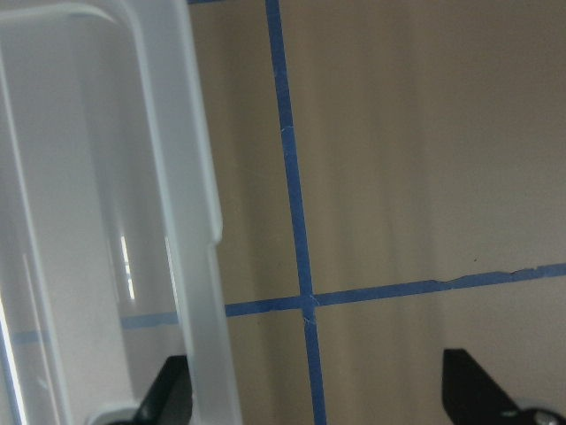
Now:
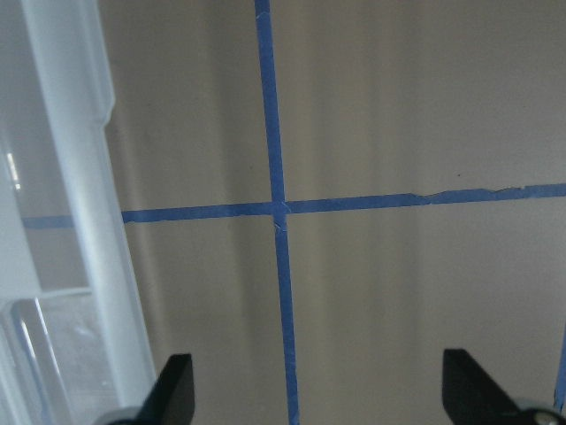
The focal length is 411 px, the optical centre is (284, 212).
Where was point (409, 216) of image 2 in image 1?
[432, 302]
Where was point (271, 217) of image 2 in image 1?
[300, 310]
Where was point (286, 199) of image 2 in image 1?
[314, 292]
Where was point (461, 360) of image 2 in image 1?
on the gripper
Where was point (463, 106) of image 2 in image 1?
[471, 197]
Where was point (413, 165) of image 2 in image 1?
[431, 253]
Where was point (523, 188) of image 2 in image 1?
[535, 268]
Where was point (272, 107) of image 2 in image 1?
[298, 207]
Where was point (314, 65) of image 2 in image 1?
[334, 168]
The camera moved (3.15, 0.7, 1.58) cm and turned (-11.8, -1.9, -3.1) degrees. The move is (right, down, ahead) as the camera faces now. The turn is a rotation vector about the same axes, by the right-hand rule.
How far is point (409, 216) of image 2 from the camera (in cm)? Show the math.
Same point in image 1: (432, 302)
Lens distortion: small
Without the rotation = (432, 302) rotated by (11.8, 1.9, 3.1) degrees = (441, 225)
Disparity in x = 441 - 409 = 32 px
Pixels from centre = 441 - 284 = 157 px
Depth = (focal length × move right - pixels from centre × move ahead) / disparity = (411 × 3.15 - 157 × 1.58) / 32 = (1294.65 - 248.06) / 32 = 1046.59 / 32 = 32.7 cm
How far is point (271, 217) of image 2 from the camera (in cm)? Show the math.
Same point in image 1: (300, 310)
Lens distortion: small
Without the rotation = (300, 310) rotated by (11.8, 1.9, 3.1) degrees = (310, 225)
Disparity in x = 310 - 271 = 39 px
Pixels from centre = 310 - 284 = 26 px
Depth = (focal length × move right - pixels from centre × move ahead) / disparity = (411 × 3.15 - 26 × 1.58) / 39 = (1294.65 - 41.08) / 39 = 1253.57 / 39 = 32.1 cm
